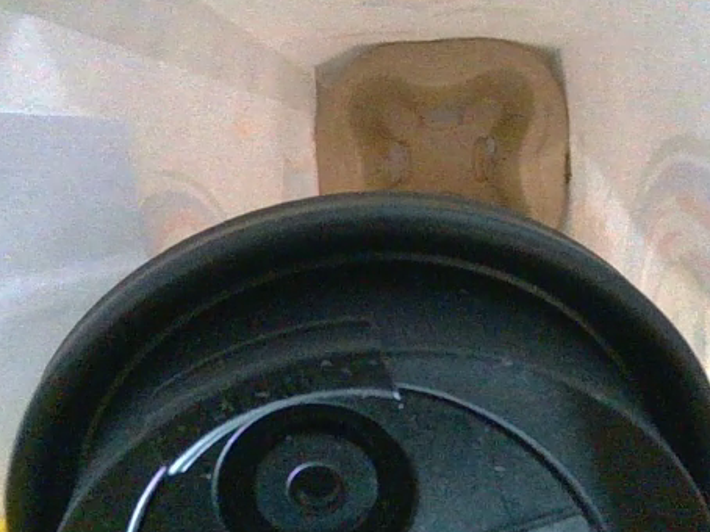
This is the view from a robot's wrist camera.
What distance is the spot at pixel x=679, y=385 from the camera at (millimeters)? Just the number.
66

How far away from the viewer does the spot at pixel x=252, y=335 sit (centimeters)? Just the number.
6.1

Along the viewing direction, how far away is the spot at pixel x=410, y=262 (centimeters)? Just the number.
6.5

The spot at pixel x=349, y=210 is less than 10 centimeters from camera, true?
yes

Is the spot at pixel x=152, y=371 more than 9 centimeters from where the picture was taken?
no

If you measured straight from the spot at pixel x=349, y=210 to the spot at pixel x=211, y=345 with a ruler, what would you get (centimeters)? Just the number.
1.9

